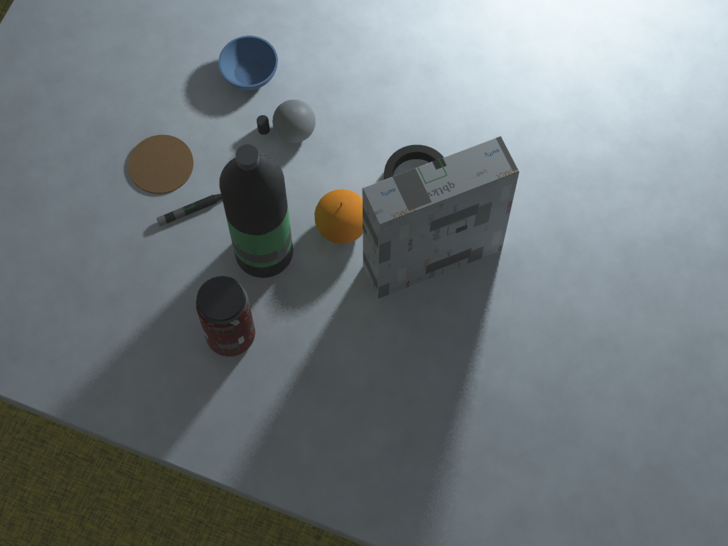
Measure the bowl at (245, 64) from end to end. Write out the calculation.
Real size ≈ 9.0 cm
Edges: (228, 82), (268, 42)
Size in pixels = √((268 − 228)² + (82 − 42)²) = 57 px
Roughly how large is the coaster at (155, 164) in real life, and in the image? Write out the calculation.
Real size ≈ 10.0 cm
Edges: (128, 164), (193, 164)
Size in pixels = 193 − 128 = 65 px
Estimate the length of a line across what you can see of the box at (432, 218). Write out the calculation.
Real size ≈ 23.8 cm
Edges: (362, 246), (515, 186)
Size in pixels = √((515 − 362)² + (246 − 186)²) = 164 px
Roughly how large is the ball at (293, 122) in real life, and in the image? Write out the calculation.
Real size ≈ 6.5 cm
Edges: (293, 99), (293, 142)
Size in pixels = 142 − 99 = 43 px
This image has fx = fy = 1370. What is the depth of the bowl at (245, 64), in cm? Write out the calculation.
Distance from the camera = focal length × real size / size in pixels = 1370 × 9.0 / 57 = 216.3 cm
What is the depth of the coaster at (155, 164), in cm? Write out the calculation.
Distance from the camera = focal length × real size / size in pixels = 1370 × 10.0 / 65 = 210.8 cm
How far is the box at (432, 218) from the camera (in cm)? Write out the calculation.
Distance from the camera = focal length × real size / size in pixels = 1370 × 23.8 / 164 = 198.8 cm
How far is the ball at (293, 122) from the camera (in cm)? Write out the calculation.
Distance from the camera = focal length × real size / size in pixels = 1370 × 6.5 / 43 = 207.1 cm
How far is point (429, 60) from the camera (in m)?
2.19
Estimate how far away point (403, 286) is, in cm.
202.6
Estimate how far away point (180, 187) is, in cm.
210.0
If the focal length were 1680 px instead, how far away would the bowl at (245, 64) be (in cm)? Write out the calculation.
Distance from the camera = focal length × real size / size in pixels = 1680 × 9.0 / 57 = 265.3 cm
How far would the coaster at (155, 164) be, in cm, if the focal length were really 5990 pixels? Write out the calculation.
Distance from the camera = focal length × real size / size in pixels = 5990 × 10.0 / 65 = 921.5 cm
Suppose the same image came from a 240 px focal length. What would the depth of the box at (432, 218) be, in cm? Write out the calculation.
Distance from the camera = focal length × real size / size in pixels = 240 × 23.8 / 164 = 34.8 cm
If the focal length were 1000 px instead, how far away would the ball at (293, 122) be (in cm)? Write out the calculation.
Distance from the camera = focal length × real size / size in pixels = 1000 × 6.5 / 43 = 151.2 cm
